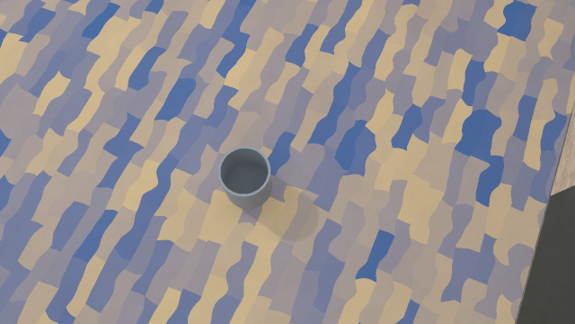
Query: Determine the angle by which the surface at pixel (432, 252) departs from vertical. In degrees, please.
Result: 90°
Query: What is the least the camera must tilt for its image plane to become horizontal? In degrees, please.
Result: 19°
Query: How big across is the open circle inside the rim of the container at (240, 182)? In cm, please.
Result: 3.3 centimeters
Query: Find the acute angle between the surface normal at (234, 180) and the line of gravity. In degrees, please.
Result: 0°
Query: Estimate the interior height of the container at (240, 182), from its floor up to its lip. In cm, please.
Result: 3.5 centimeters
